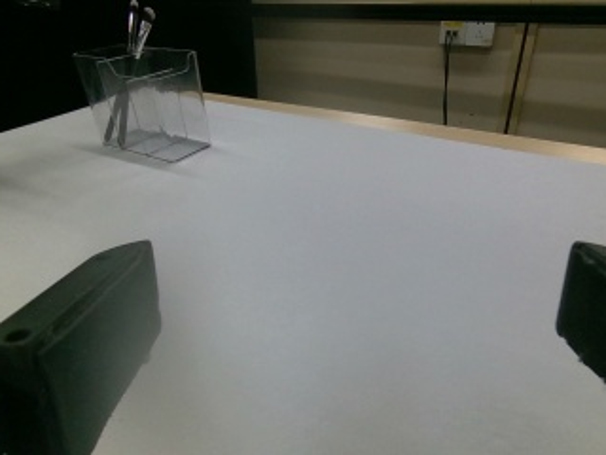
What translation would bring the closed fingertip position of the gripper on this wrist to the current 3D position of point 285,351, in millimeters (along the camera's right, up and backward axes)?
(-23, -59, -105)

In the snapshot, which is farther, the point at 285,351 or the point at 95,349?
the point at 285,351

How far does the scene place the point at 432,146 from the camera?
429 mm

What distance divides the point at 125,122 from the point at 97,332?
0.420 m

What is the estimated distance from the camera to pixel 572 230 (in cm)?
28.6

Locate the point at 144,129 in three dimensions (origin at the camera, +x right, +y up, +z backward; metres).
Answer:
(-0.162, 0.100, -0.427)

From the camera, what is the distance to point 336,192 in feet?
1.173

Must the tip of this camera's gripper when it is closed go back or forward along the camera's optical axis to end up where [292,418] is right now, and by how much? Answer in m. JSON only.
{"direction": "forward", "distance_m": 0.073}

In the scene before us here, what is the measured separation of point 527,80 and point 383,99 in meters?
0.507

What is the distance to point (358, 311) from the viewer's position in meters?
0.236

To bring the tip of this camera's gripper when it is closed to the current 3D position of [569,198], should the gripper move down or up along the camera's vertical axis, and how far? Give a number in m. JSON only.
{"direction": "up", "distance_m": 0.030}

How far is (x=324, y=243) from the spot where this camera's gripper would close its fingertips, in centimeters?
18.3

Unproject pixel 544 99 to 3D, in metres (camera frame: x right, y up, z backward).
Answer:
(0.810, 0.429, -1.339)

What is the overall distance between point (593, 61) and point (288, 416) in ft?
4.916

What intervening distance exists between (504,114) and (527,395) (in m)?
1.447

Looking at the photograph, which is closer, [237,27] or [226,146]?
[226,146]

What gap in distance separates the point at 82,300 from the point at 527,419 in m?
0.185

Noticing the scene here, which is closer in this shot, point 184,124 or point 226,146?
point 184,124

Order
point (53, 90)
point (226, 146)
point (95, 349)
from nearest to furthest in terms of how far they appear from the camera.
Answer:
point (95, 349) → point (226, 146) → point (53, 90)

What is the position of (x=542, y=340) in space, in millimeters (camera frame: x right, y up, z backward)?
(124, -59, -208)

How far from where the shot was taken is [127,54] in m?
0.468

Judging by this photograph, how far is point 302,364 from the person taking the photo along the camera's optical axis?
20.9 cm

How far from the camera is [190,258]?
0.954 ft

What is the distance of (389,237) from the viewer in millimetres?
295

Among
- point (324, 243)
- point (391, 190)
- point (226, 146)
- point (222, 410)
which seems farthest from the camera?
point (226, 146)

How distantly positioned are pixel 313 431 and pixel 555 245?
20.7 cm

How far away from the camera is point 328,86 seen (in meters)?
1.693
